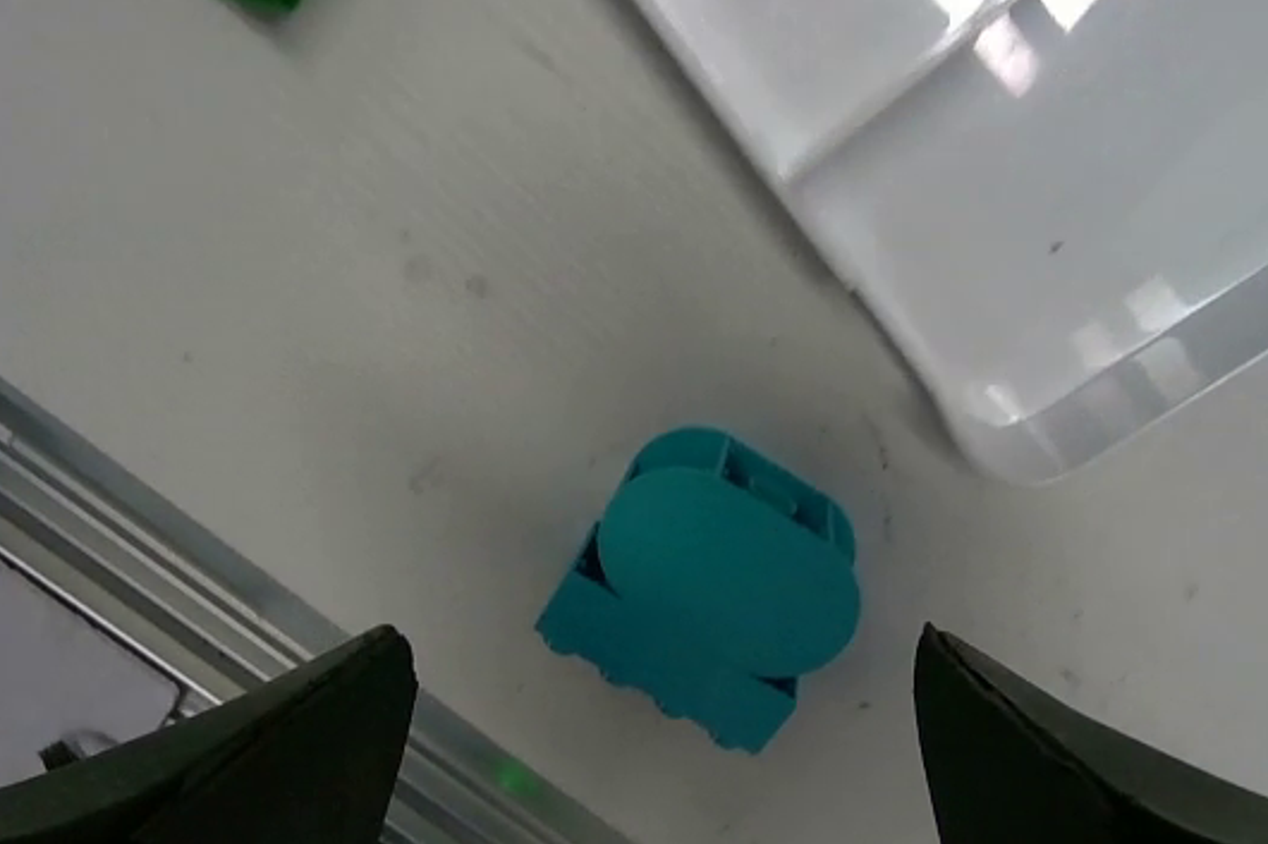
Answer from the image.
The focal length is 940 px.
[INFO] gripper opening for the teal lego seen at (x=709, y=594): 6 cm
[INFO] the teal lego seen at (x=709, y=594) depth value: 22 cm
